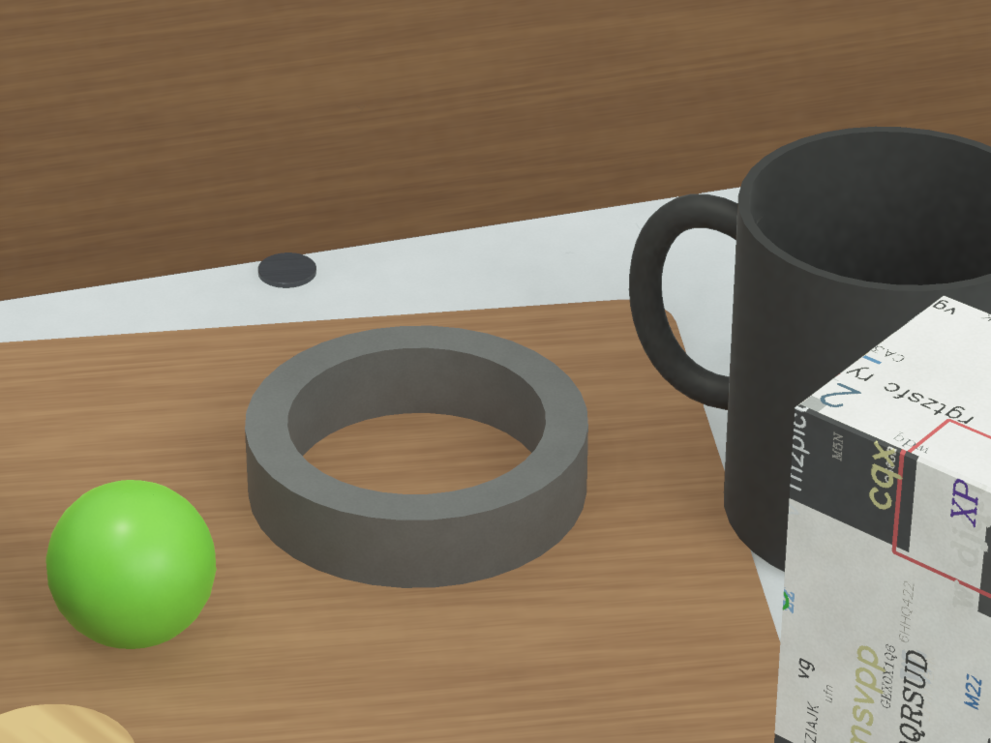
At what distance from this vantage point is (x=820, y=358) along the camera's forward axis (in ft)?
2.98

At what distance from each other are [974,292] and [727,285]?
0.662ft

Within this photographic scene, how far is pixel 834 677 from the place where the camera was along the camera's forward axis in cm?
76.8

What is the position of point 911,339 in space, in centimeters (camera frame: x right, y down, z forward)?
(9.5, -0.7, 76.0)

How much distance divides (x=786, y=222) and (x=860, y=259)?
32 mm

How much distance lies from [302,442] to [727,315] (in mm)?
156

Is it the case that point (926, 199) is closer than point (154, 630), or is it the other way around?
point (154, 630)

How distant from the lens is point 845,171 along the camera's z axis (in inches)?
38.08

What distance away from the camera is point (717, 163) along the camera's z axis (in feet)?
4.95

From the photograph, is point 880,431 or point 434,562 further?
point 434,562

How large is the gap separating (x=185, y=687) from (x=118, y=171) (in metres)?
0.54

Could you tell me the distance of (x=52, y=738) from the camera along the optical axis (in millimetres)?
540

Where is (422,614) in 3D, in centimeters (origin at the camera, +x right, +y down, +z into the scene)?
(-2.1, 6.9, 93.9)

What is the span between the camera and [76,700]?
0.91 meters

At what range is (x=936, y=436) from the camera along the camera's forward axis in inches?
28.64

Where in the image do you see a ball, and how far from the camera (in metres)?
[131, 564], 0.896 metres

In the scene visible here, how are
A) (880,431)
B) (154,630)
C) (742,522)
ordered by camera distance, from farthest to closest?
(742,522) > (154,630) > (880,431)

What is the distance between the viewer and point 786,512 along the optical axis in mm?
944
